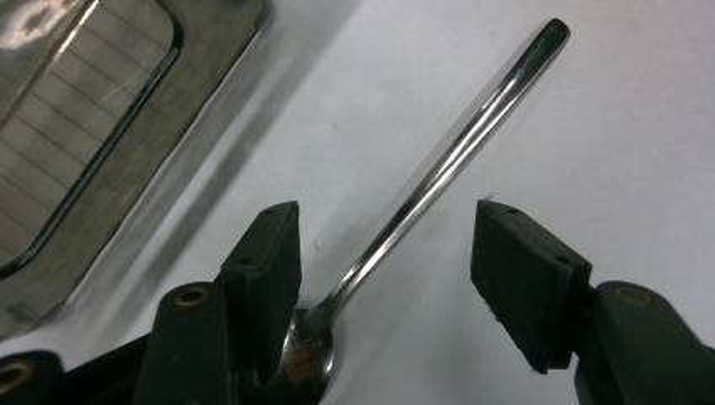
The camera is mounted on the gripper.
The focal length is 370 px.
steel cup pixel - not found
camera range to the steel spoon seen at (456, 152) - 5.2 inches
